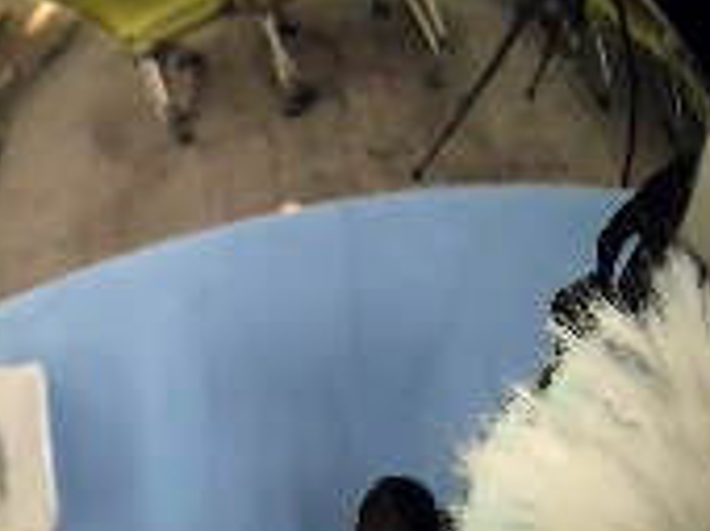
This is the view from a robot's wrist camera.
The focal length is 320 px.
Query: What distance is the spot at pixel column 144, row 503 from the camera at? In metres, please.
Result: 0.205
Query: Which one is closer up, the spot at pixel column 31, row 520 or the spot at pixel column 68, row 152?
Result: spot at pixel column 31, row 520
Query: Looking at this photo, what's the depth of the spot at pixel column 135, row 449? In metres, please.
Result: 0.219
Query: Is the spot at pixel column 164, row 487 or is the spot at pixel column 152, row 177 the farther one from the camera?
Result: spot at pixel column 152, row 177
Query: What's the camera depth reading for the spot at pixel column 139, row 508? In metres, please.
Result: 0.203
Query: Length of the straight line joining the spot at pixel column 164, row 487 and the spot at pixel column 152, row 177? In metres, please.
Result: 1.262
